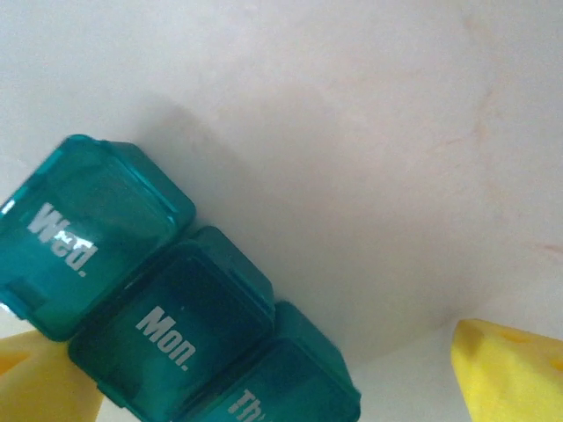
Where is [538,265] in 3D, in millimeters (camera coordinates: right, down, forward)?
(72, 15, 94)

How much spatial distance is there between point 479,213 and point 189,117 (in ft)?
0.261

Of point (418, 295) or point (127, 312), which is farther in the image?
point (418, 295)

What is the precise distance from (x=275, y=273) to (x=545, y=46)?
8.8cm

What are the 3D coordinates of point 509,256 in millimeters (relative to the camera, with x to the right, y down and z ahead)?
(63, 12, 94)

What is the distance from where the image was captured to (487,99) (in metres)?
0.086

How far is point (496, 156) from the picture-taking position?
0.291ft

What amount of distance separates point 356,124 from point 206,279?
5.2cm

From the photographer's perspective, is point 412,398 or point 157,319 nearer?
point 157,319

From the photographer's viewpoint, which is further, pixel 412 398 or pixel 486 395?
pixel 412 398

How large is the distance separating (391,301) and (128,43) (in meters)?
0.095

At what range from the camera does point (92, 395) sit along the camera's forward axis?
0.084 meters

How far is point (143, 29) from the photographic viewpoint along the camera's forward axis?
3.23 inches

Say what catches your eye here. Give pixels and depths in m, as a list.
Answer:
- containers (168, 308): 0.075 m

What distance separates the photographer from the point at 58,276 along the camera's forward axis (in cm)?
7.1

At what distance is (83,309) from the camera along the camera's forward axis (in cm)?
7.3

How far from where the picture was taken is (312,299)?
0.314 ft

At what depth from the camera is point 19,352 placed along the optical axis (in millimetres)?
72
